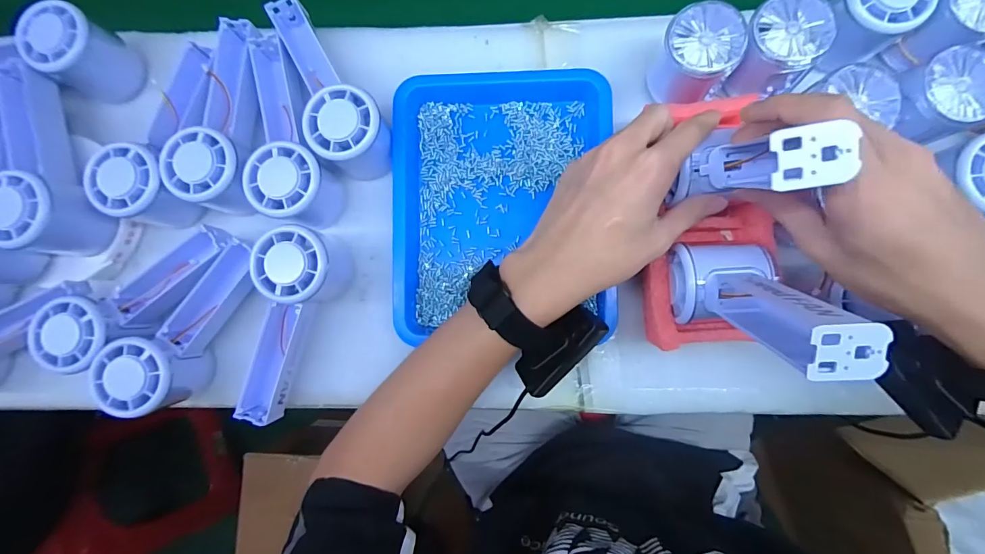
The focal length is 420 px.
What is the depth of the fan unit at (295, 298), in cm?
33.0
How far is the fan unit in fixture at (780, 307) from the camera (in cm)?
24.1
